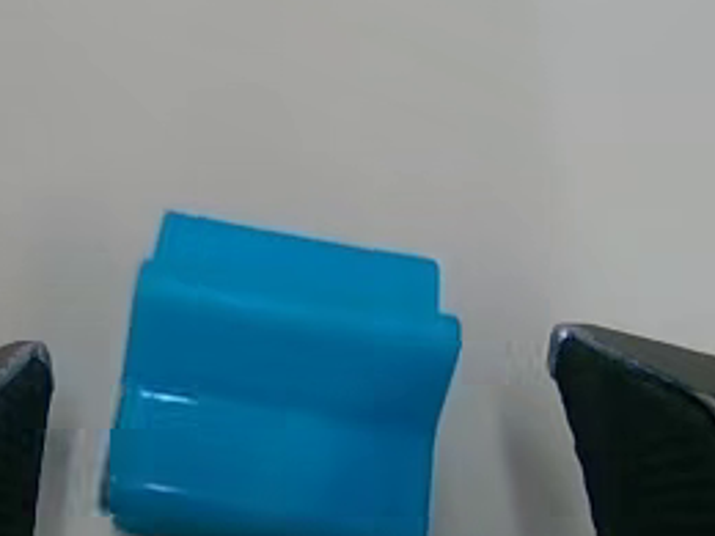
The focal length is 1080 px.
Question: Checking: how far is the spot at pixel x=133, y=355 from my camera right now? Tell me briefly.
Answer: Approximately 9.3cm.

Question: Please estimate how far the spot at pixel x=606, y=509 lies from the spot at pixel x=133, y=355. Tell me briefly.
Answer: I'd say 4.5cm.

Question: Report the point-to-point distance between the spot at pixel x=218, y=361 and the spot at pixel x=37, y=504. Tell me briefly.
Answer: It comes to 2.4cm.

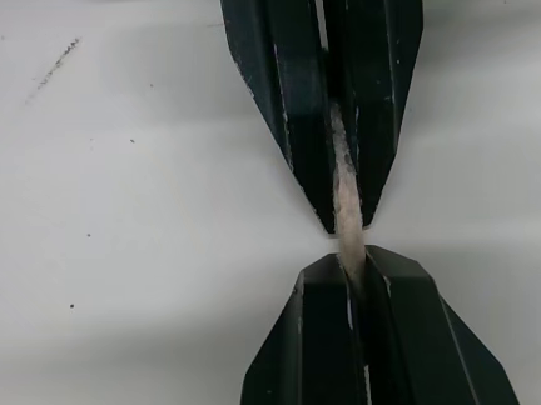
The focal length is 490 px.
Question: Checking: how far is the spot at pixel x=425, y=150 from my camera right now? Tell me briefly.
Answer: Approximately 10.9cm.

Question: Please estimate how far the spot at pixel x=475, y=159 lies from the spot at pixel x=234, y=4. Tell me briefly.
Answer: I'd say 6.1cm.

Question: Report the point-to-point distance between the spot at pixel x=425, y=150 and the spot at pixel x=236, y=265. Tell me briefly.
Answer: It comes to 4.9cm.

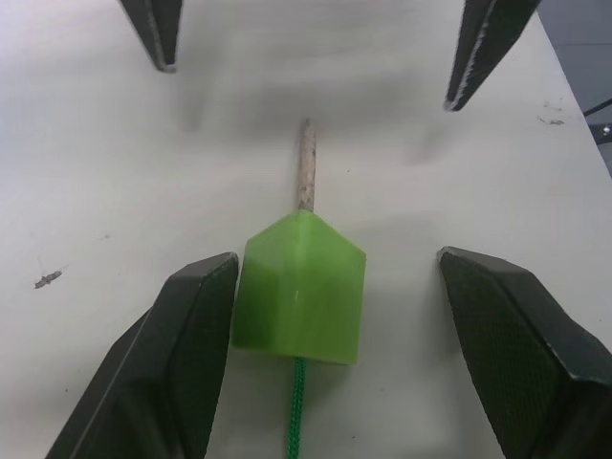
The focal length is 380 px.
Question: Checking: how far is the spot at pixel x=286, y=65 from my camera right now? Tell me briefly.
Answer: Approximately 12.7cm.

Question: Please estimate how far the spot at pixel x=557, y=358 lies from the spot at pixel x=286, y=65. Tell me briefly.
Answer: I'd say 11.2cm.

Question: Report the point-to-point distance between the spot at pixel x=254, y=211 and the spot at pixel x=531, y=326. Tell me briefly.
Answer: It comes to 7.2cm.

